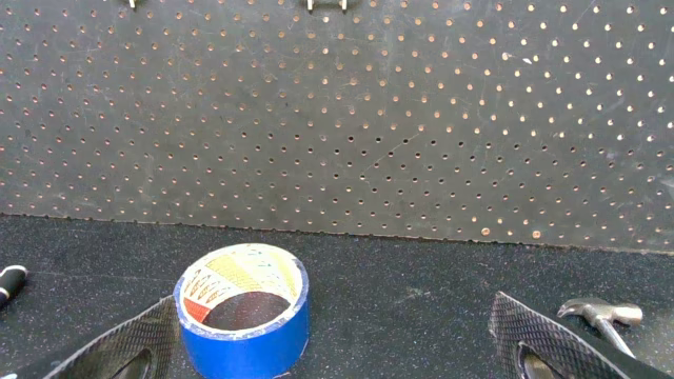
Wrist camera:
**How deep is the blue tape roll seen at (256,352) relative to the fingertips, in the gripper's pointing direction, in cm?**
Around 6.5 centimeters forward.

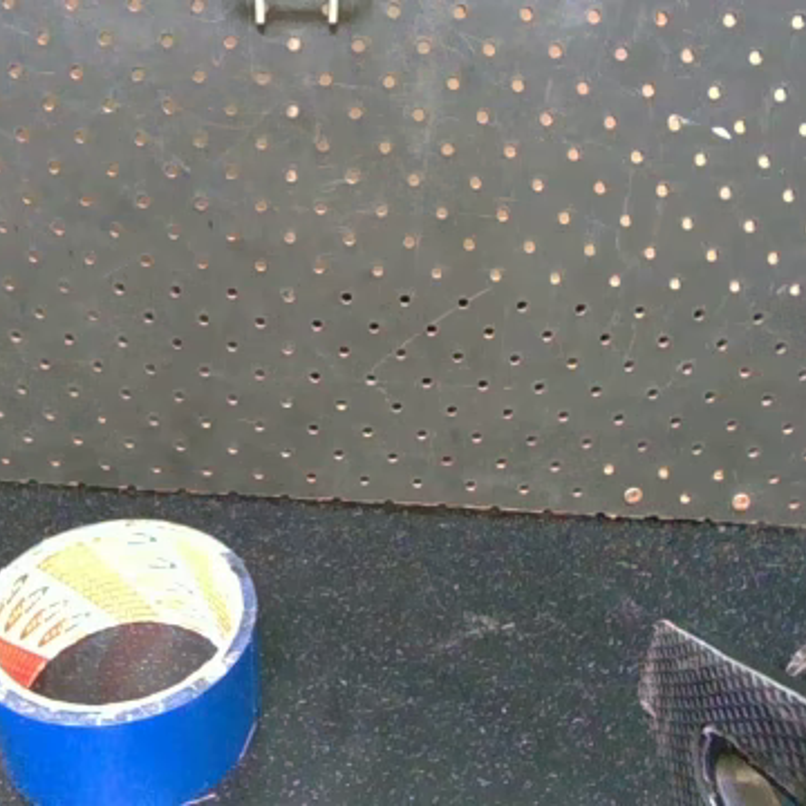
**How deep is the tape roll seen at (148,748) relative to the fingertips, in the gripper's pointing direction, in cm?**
Around 6.5 centimeters forward.

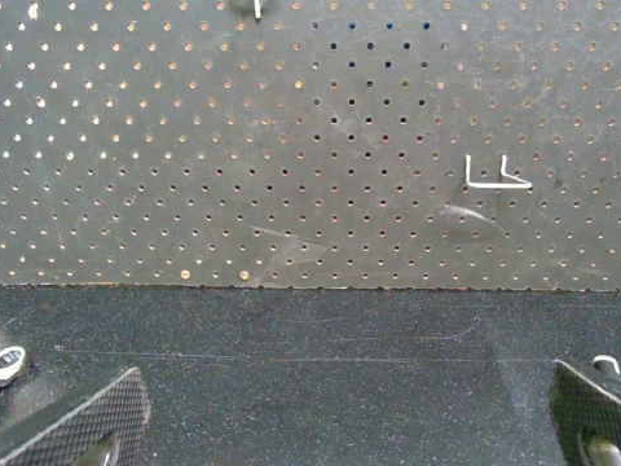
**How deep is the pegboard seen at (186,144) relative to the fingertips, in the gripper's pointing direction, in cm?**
Around 24.1 centimeters forward.

